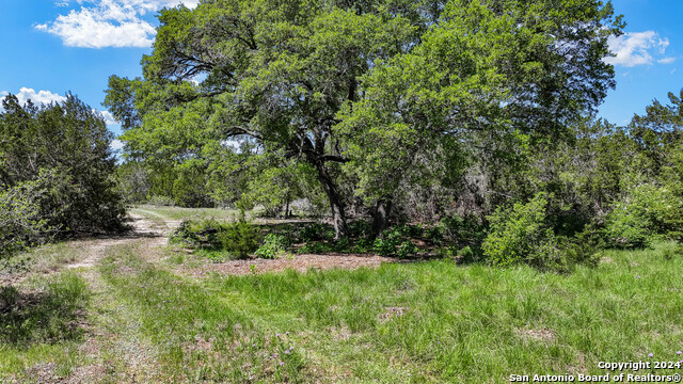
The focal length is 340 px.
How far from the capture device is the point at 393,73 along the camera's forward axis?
31.3ft

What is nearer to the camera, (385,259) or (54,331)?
(54,331)

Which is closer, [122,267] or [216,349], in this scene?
[216,349]

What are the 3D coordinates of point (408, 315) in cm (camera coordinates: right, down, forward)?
(100, 184, 504)

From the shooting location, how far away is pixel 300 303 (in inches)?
232

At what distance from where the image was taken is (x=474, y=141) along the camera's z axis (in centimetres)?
1061

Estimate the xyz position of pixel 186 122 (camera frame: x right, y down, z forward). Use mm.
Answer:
(-5730, -2579, 12461)

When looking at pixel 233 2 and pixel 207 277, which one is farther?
pixel 233 2

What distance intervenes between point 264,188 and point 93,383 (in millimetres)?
8602

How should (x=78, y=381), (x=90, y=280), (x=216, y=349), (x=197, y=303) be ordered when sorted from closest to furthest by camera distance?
1. (x=78, y=381)
2. (x=216, y=349)
3. (x=197, y=303)
4. (x=90, y=280)

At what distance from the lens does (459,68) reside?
990 centimetres

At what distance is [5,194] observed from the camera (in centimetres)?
519

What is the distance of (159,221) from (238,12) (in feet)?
55.5

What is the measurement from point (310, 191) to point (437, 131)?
30.0 ft

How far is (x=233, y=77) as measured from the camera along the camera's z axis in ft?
51.0

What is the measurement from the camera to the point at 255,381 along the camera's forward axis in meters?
3.69

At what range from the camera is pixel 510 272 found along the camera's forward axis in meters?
7.03

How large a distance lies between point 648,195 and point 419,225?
9058 mm

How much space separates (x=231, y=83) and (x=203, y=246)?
296 inches

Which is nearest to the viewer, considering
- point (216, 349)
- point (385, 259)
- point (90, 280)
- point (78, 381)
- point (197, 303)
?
point (78, 381)

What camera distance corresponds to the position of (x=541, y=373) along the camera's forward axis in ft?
11.6

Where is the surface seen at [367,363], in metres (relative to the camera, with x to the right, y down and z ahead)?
(0.31, 2.03, 4.00)

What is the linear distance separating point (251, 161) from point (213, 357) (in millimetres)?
8976
